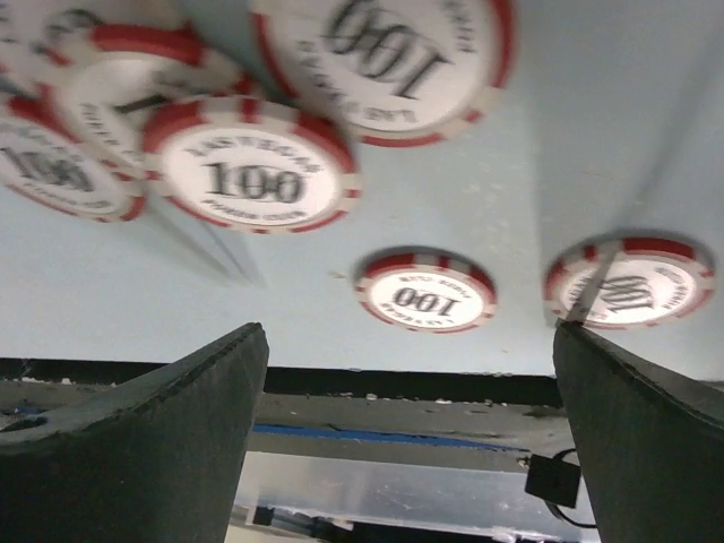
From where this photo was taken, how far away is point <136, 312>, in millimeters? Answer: Around 189 mm.
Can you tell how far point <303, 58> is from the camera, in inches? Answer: 3.1 in or so.
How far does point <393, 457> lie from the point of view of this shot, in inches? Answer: 12.0 in from the camera.
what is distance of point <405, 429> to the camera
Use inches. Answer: I'd estimate 10.0 in.
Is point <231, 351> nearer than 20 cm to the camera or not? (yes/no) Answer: Yes.
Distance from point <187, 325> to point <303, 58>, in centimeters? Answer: Looks like 13.7 cm.
